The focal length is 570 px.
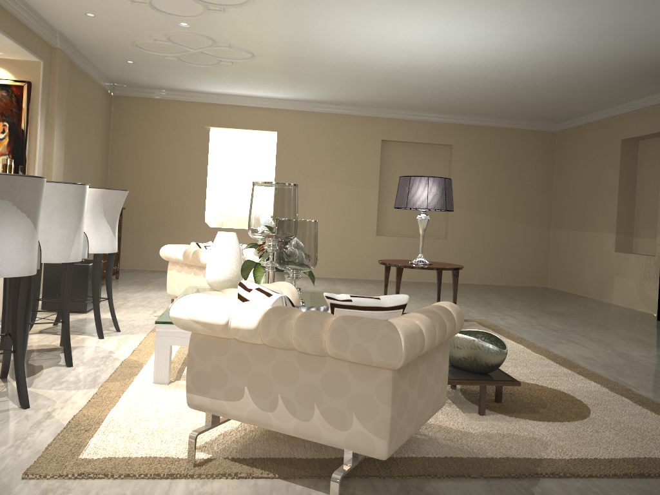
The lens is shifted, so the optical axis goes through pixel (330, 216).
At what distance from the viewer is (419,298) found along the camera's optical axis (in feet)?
20.6

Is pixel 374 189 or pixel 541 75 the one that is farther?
pixel 374 189

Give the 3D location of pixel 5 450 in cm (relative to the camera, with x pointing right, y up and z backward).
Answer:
(-109, -78, -191)

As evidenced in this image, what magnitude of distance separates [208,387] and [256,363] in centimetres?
22

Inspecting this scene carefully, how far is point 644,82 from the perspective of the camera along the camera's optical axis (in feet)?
18.8

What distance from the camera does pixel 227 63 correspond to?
232 inches

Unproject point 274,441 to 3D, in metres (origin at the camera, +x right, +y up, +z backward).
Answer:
(-0.20, -0.82, -2.07)

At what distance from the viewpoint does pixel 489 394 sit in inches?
110

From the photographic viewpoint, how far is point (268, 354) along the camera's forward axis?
5.91 ft

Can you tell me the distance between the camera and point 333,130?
782cm

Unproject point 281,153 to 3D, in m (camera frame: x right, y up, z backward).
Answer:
(-0.66, 0.87, -7.74)

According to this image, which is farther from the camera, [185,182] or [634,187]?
[185,182]

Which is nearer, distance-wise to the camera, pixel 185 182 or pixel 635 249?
pixel 635 249

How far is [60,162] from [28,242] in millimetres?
3502

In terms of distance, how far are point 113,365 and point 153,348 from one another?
0.38 meters

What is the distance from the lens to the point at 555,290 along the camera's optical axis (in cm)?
784

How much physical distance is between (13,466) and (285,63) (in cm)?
469

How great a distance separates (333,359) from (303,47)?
405 centimetres

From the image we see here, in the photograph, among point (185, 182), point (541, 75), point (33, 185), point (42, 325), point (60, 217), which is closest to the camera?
point (33, 185)

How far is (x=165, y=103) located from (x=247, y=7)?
3609 millimetres

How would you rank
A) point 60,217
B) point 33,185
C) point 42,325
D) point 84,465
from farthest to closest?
1. point 42,325
2. point 60,217
3. point 33,185
4. point 84,465

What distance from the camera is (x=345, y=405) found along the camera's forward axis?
167cm

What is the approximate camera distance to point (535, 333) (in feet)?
15.0
